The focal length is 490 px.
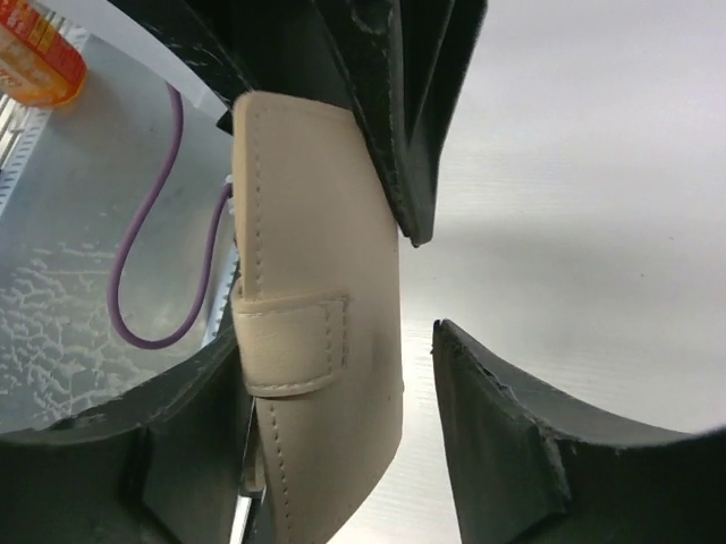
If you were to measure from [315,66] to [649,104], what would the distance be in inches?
13.09

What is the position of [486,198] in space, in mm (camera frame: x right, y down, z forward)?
(94, -56, 377)

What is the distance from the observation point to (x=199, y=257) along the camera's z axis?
0.443 meters

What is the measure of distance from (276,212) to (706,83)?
0.388 metres

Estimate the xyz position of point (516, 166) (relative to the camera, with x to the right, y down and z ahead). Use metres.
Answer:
(0.118, -0.081, 0.379)

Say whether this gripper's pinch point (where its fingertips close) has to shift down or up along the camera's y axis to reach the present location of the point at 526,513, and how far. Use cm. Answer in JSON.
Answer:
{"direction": "down", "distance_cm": 2.0}

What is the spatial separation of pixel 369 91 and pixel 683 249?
11.34 inches

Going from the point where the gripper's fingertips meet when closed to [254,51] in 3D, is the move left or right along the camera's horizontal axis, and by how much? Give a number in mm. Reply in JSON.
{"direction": "left", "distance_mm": 21}

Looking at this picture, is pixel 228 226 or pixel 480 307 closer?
pixel 480 307

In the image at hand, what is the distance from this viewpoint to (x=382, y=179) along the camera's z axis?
13.6cm

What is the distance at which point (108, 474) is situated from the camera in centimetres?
5.9

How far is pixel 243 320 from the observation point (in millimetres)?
103

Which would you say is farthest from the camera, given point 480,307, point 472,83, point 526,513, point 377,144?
point 472,83

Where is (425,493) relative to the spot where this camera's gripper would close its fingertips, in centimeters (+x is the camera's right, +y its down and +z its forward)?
(4.5, 12.2, 15.9)

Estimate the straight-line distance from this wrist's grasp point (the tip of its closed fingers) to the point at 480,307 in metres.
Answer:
0.214

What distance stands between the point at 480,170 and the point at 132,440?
0.360 m

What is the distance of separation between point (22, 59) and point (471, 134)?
509 mm

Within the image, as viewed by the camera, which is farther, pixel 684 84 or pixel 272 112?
pixel 684 84

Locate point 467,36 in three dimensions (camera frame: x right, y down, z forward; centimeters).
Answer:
(3.1, -7.1, 14.8)

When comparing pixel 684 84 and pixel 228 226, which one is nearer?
pixel 684 84

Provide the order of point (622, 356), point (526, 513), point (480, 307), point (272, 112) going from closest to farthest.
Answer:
1. point (526, 513)
2. point (272, 112)
3. point (622, 356)
4. point (480, 307)

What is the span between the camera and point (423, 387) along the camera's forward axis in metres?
0.336

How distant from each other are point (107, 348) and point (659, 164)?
1.534 feet

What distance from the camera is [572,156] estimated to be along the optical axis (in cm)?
36.7

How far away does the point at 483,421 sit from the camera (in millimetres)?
99

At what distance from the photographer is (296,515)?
0.358ft

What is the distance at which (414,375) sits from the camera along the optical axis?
341mm
